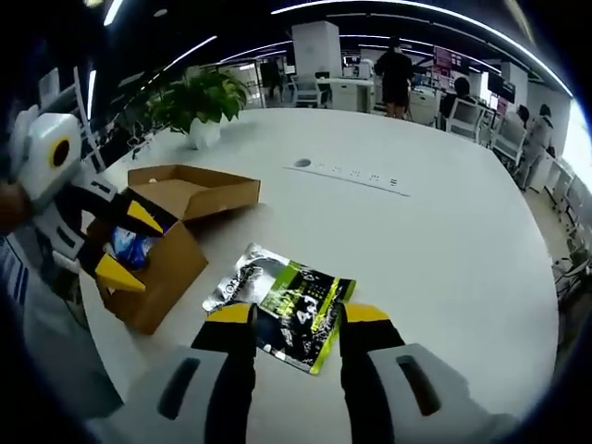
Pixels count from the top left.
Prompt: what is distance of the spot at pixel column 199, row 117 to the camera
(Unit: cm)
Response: 51.3

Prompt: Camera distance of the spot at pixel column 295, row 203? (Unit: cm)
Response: 34.7

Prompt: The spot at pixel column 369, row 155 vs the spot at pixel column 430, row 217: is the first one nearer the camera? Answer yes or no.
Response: No.

